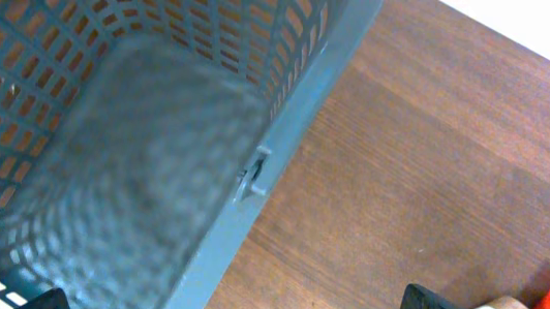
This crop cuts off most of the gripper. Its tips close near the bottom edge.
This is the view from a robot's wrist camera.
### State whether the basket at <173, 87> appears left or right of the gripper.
left

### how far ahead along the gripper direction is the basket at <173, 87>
about 365mm

